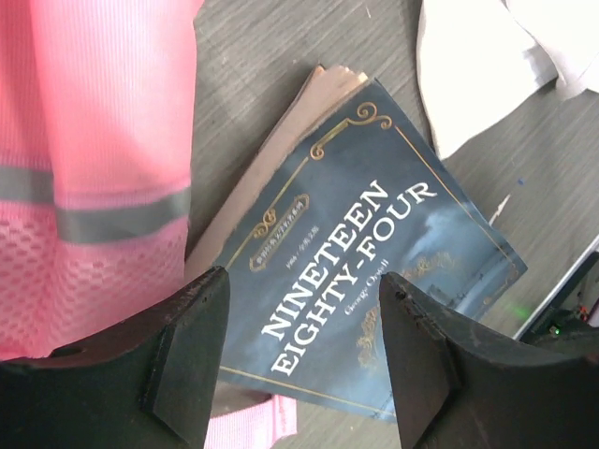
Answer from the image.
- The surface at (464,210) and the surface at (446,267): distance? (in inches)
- Just about 1.6 inches.
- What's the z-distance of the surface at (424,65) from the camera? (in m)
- Approximately 0.199 metres.
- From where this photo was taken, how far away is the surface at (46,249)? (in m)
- Looks like 0.114 metres.
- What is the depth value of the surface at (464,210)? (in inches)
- Roughly 8.5 inches from the viewpoint.
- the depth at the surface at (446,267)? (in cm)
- Maybe 23.9 centimetres.
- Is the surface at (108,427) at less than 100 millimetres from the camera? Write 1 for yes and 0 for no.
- 1
